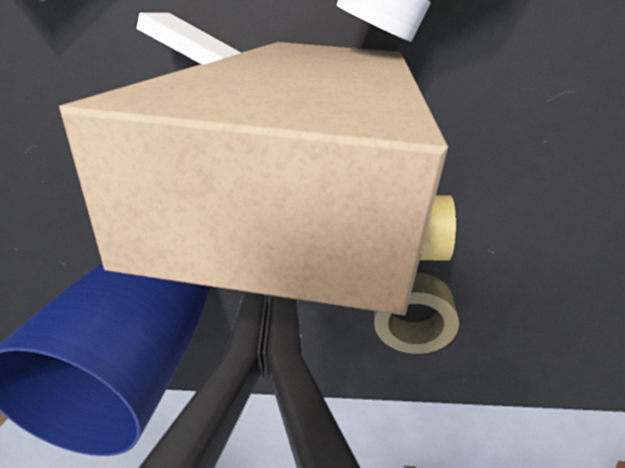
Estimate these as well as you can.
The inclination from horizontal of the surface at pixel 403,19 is 35°.
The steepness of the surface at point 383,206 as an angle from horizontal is 0°.
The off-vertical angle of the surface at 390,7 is 80°.
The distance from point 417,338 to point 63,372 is 8.0 inches.
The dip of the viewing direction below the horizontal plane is 58°.
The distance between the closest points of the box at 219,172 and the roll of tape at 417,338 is 3.6 inches.
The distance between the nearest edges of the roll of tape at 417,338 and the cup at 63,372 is 4.1 inches.
